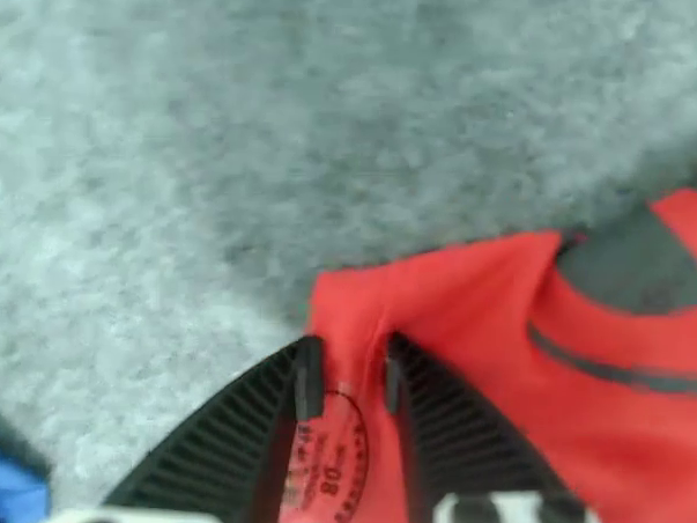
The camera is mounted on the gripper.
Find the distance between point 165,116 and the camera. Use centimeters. Close to 11.6 cm.
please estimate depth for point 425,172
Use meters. The depth is 0.121 m.
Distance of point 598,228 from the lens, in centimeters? It's about 12.7 cm away.
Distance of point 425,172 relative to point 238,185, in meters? That's roughly 0.043 m.
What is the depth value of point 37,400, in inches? Around 5.8 in.
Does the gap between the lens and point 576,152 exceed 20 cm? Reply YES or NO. NO.
